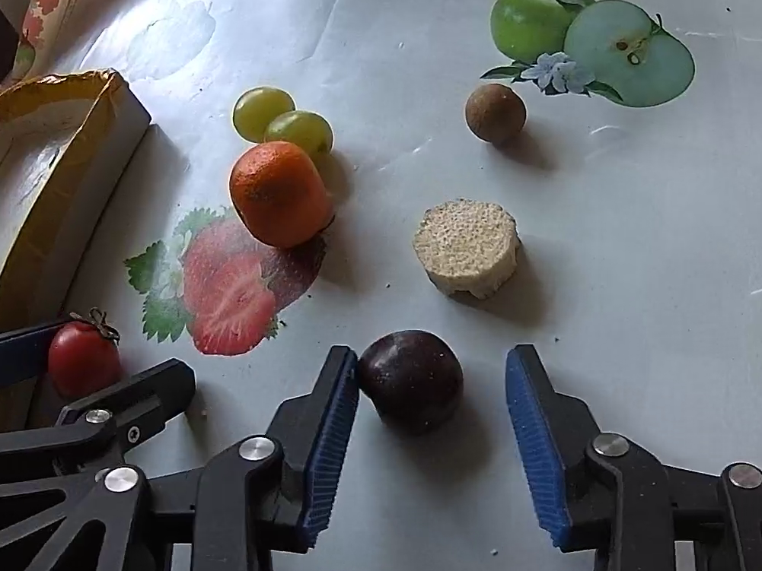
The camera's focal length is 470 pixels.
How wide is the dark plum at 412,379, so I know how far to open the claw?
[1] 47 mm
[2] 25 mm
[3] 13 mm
2
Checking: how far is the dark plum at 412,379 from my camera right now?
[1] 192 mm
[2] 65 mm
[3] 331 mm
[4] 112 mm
4
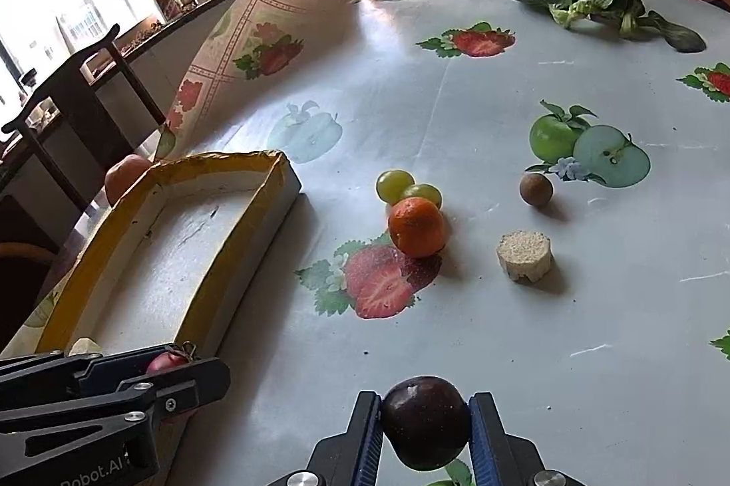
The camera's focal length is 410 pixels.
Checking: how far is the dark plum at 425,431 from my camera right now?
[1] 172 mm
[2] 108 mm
2
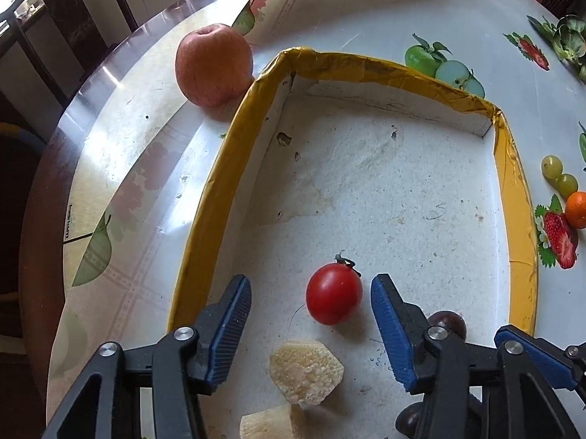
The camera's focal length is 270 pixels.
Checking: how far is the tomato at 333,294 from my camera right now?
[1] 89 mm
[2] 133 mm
2
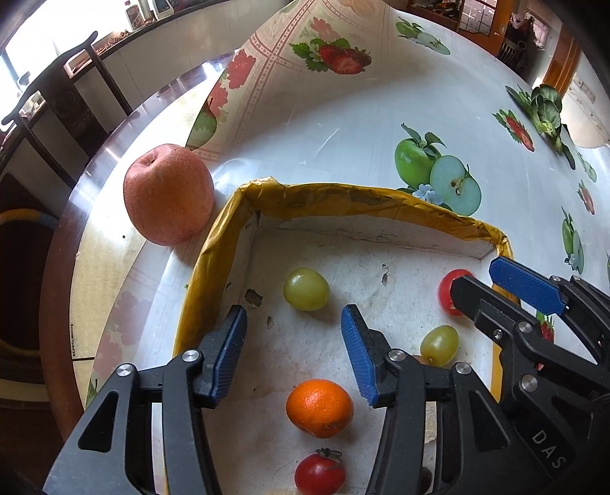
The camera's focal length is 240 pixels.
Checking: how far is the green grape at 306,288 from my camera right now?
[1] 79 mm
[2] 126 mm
2
